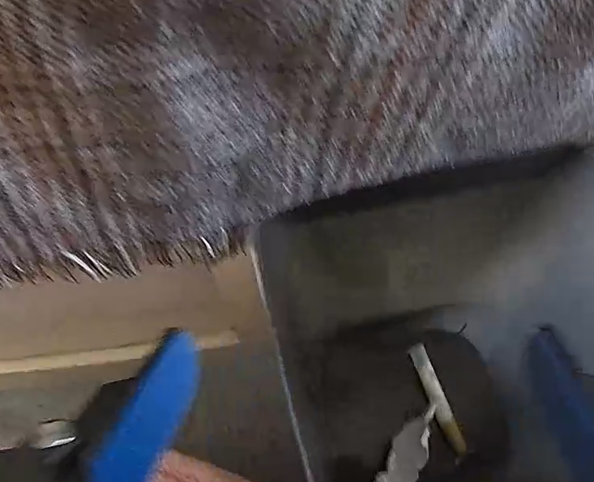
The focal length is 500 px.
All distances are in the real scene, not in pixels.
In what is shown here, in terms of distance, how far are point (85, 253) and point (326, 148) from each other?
10.5cm

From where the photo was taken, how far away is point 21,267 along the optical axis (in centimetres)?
18.5

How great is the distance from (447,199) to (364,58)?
0.406ft

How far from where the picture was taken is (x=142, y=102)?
0.416 feet

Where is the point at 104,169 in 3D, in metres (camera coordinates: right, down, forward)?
(-0.061, -0.021, 0.147)

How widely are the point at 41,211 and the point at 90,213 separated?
0.02 m

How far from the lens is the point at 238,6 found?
4.17 inches

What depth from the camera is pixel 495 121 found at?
17.2 cm

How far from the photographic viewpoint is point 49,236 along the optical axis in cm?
17.1

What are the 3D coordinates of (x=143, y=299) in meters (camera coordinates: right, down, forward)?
(-0.117, 0.045, 0.368)

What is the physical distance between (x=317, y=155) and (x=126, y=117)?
0.219 ft

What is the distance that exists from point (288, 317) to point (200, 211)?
0.06 meters

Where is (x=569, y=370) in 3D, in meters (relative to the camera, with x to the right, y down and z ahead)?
(0.056, 0.029, 0.092)

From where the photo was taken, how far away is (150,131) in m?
0.14

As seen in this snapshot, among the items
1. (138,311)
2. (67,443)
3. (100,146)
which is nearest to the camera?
(67,443)

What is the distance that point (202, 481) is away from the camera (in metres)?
0.25

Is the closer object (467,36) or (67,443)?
(67,443)

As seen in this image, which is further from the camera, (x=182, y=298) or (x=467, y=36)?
(x=182, y=298)

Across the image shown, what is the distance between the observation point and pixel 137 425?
8.9cm

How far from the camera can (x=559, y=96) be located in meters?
0.17

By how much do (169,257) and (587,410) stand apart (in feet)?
0.56

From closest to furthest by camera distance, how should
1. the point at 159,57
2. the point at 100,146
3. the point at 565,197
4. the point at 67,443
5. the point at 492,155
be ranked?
the point at 67,443, the point at 159,57, the point at 100,146, the point at 492,155, the point at 565,197

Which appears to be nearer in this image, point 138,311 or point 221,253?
point 221,253
